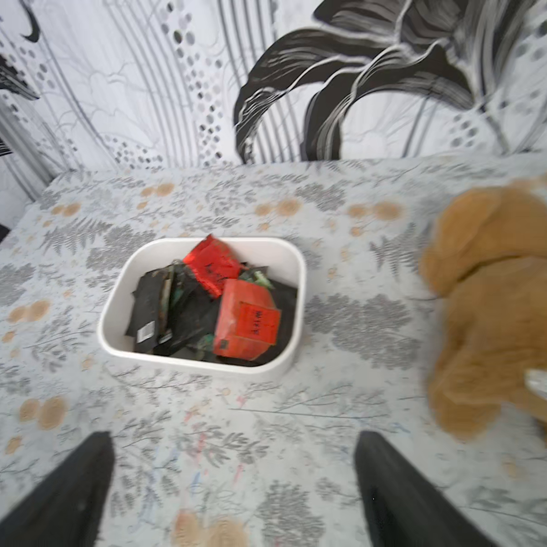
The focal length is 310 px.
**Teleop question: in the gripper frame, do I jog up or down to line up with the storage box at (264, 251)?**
down

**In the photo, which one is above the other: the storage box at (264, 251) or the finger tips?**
the storage box at (264, 251)

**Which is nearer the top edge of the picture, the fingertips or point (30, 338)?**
point (30, 338)

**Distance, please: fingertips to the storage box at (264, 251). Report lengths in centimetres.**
roughly 31.1 centimetres

